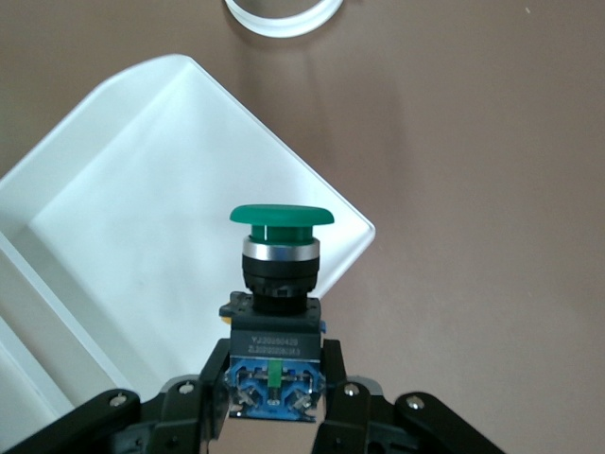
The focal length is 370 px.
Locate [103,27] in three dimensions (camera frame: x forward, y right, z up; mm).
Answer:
(454, -252, 251)

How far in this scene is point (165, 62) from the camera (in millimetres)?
384

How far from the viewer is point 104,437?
0.320ft

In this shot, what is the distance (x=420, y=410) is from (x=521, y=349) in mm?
350

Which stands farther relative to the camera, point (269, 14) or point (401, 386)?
point (269, 14)

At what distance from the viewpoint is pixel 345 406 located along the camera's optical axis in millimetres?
108

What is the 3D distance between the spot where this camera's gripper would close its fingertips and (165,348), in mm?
276

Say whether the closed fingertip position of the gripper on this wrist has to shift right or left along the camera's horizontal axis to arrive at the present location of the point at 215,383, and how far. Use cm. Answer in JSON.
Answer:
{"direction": "left", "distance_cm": 2.0}

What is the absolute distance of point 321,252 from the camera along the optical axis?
1.202 feet

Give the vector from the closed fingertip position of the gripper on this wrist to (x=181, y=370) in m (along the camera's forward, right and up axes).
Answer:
(0.225, -0.122, -0.092)

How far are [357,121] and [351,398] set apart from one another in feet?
1.166

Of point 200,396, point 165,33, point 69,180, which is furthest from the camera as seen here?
point 165,33

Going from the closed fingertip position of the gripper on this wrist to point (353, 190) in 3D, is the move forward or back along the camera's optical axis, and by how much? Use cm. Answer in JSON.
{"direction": "forward", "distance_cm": 24.8}

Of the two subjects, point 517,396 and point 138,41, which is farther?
point 138,41

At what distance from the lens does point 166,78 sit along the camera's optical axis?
0.399m

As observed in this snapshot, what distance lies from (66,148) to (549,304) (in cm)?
53.9

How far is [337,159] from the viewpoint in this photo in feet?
1.366

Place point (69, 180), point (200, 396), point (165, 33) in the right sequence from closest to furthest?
point (200, 396) < point (69, 180) < point (165, 33)

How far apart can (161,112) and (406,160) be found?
11.10 inches

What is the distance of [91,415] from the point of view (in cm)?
10.3

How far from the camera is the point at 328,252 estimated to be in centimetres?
36.3

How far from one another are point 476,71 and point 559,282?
24.9cm

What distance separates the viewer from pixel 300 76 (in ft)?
1.405

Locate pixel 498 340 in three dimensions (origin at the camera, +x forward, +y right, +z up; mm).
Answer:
(387, 206, -119)

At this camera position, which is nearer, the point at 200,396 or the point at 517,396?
the point at 200,396

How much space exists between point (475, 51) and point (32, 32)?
1.787 ft

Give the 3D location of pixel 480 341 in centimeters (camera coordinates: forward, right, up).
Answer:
(38.8, 18.8, -12.1)
